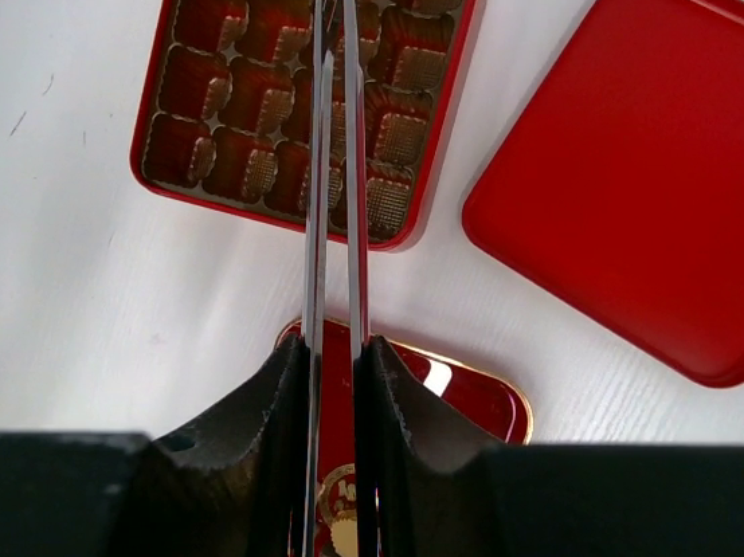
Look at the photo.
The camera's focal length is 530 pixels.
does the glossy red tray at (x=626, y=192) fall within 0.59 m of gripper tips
yes
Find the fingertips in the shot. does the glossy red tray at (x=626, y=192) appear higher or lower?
higher
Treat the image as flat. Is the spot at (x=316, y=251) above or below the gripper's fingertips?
above
